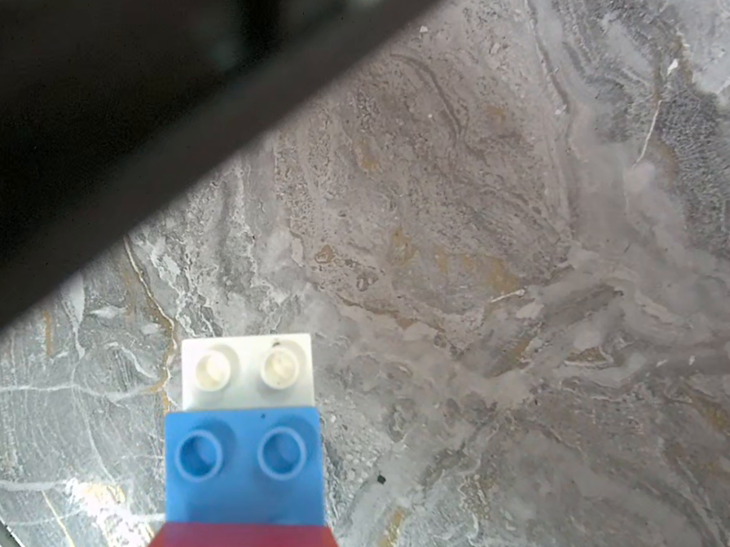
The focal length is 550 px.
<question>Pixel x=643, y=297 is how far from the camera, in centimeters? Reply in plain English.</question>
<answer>The depth of pixel x=643, y=297 is 26.9 cm.</answer>
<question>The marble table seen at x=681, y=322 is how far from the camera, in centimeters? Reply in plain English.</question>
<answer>The depth of the marble table seen at x=681, y=322 is 26.8 cm.</answer>
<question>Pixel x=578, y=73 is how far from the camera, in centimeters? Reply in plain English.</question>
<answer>The depth of pixel x=578, y=73 is 28.8 cm.</answer>
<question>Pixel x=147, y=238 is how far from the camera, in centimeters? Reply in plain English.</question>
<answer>The depth of pixel x=147, y=238 is 24.7 cm.</answer>
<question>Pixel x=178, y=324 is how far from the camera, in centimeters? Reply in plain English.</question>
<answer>The depth of pixel x=178, y=324 is 24.1 cm.</answer>
